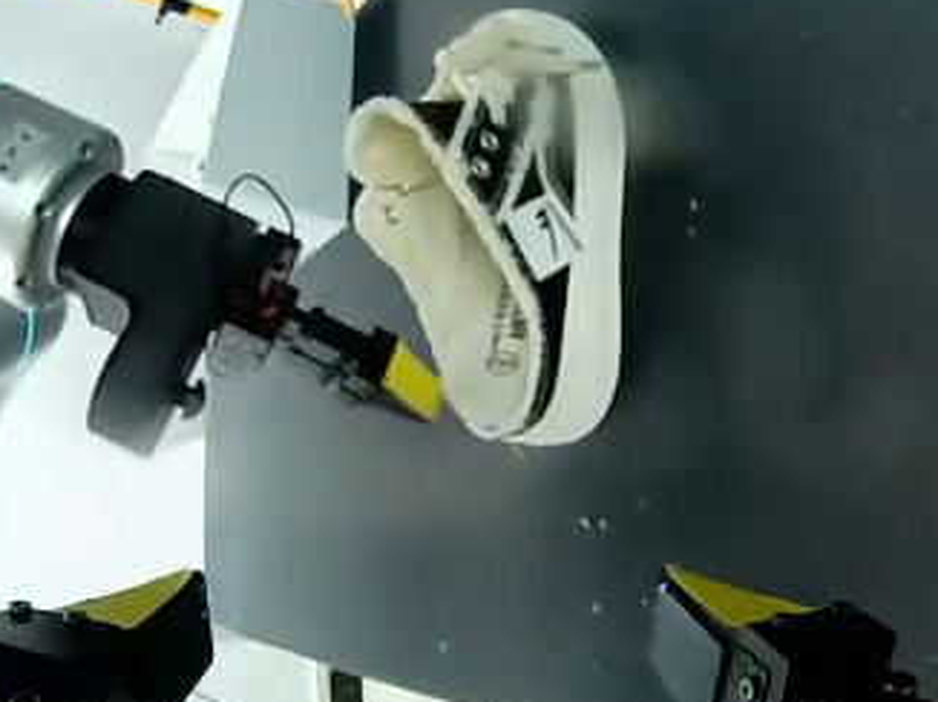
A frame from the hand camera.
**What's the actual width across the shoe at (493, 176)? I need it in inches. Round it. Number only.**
5

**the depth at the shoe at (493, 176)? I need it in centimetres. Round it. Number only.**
26

